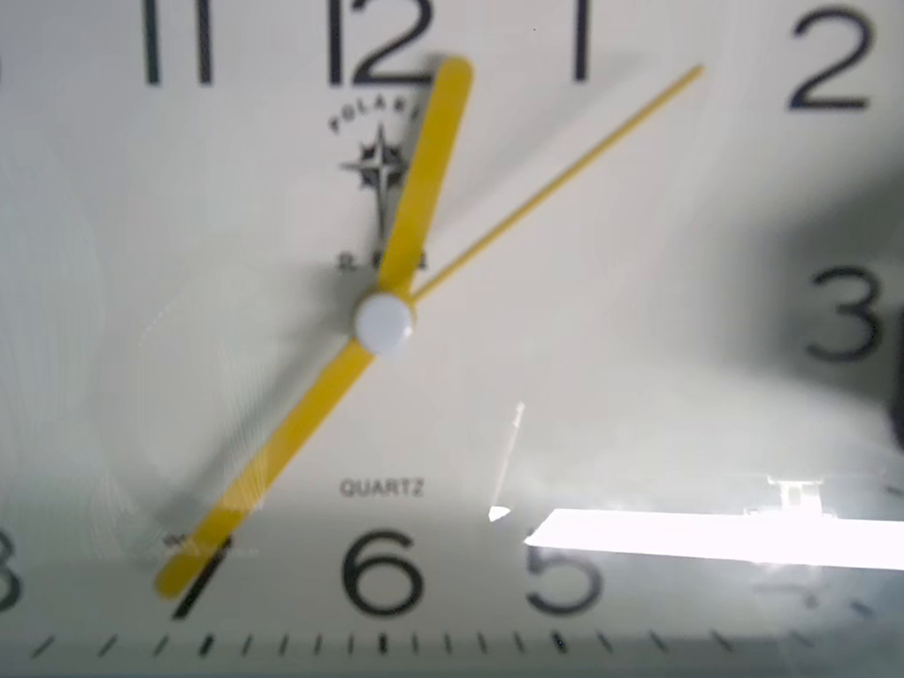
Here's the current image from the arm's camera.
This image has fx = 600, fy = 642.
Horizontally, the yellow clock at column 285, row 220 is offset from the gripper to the left.
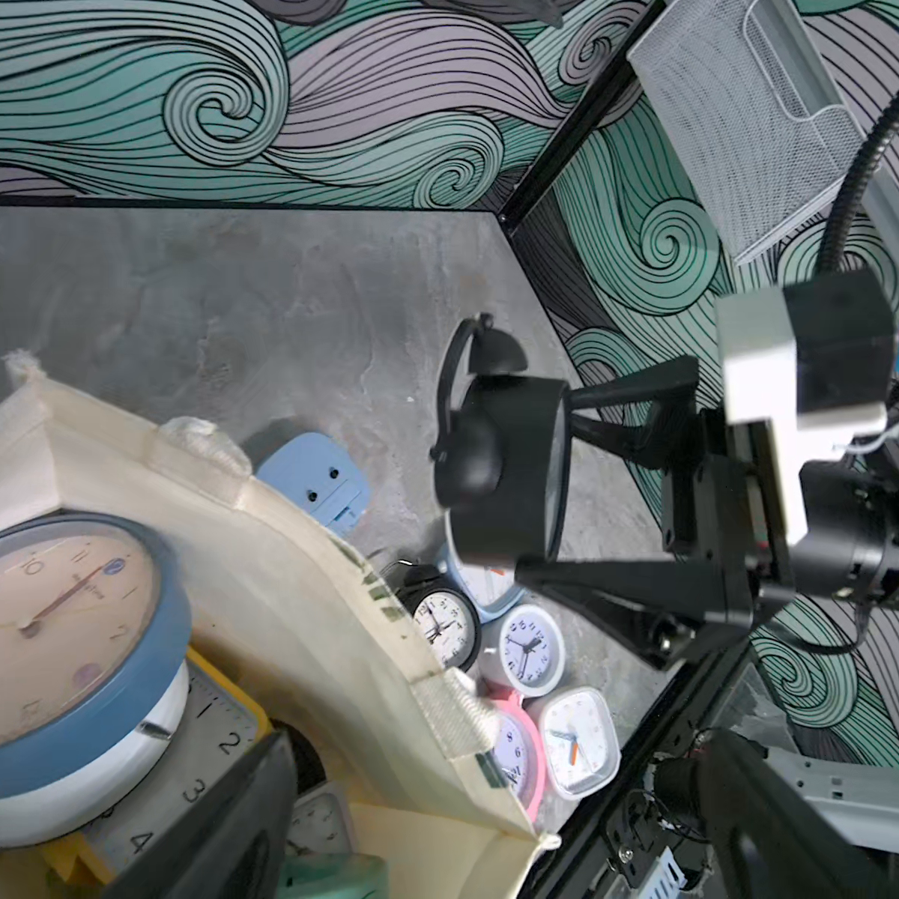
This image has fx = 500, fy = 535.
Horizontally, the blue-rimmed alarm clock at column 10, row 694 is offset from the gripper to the left.
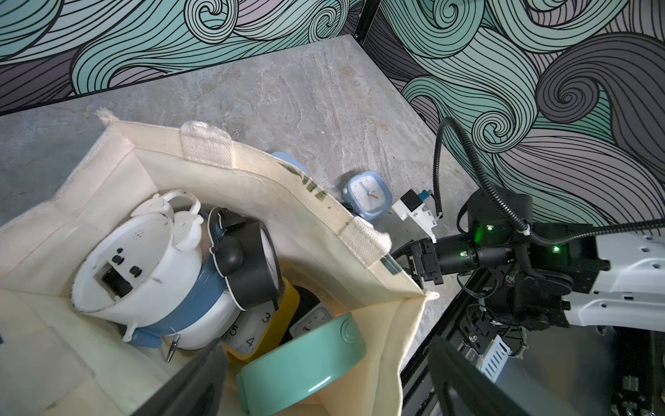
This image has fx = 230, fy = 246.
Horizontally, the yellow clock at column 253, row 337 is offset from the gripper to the left.
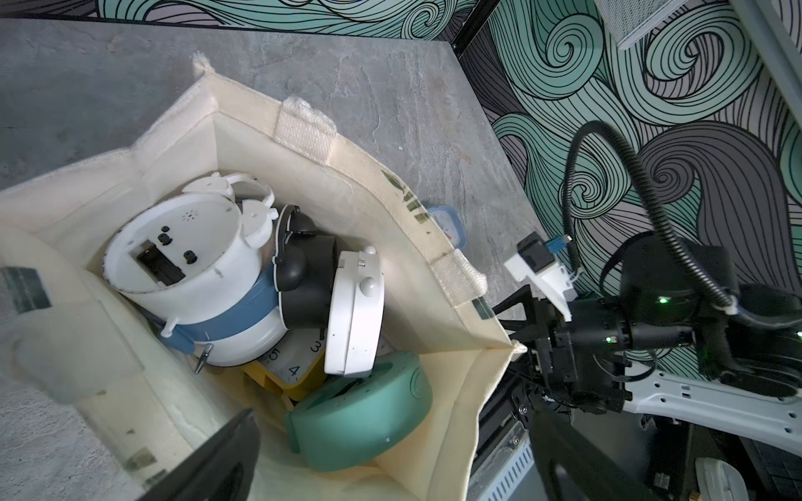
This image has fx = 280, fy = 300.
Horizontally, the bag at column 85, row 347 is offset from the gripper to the left.
